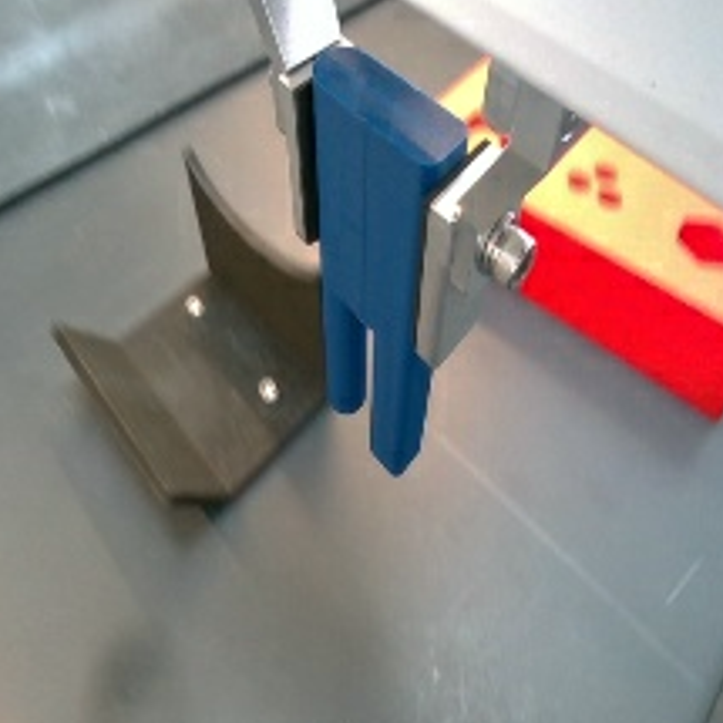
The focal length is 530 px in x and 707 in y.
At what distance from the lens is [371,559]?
25.8 cm

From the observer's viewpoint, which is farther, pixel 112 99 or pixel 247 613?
pixel 112 99

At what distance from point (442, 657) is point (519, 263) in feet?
0.563

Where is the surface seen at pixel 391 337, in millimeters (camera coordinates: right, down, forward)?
(8, -5, 143)

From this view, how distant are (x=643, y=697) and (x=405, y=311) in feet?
0.607

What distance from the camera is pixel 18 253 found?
0.384 metres

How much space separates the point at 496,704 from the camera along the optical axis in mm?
223

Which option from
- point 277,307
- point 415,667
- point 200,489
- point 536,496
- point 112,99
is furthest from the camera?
point 112,99

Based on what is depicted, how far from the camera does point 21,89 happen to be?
16.52 inches

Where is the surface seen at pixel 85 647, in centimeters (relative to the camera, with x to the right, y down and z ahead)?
(-12.7, 9.9, 23.8)

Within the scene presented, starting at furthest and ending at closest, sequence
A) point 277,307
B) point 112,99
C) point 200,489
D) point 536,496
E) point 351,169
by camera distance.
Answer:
point 112,99, point 277,307, point 536,496, point 200,489, point 351,169

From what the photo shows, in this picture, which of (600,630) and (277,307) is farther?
(277,307)

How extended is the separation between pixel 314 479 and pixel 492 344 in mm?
130

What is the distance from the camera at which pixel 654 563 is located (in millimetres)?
254

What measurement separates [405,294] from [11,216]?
405mm

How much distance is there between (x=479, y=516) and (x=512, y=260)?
7.21 inches

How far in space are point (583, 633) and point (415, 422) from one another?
0.439 feet

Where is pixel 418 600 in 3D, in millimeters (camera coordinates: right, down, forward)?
(27, 85, 247)

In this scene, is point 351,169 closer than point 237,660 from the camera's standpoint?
Yes

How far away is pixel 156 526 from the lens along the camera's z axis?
269 millimetres

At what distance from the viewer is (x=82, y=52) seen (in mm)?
443

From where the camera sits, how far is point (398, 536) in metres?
0.264

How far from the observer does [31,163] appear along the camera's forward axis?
1.370ft
